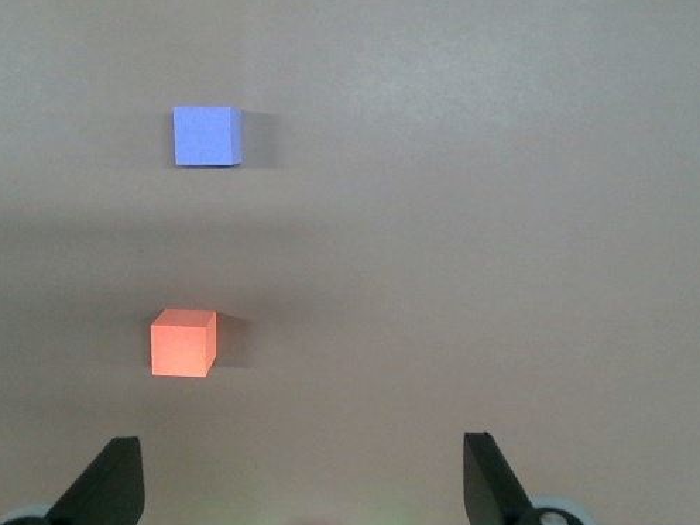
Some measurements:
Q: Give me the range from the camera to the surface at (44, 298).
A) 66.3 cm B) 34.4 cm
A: A
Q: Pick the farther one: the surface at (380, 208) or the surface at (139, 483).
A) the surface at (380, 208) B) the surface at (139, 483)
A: A
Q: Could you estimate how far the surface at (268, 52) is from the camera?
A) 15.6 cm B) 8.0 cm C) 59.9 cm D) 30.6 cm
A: C
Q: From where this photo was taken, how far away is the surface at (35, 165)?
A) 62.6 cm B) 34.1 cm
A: A
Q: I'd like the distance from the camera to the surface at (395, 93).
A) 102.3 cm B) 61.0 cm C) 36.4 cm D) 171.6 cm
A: B
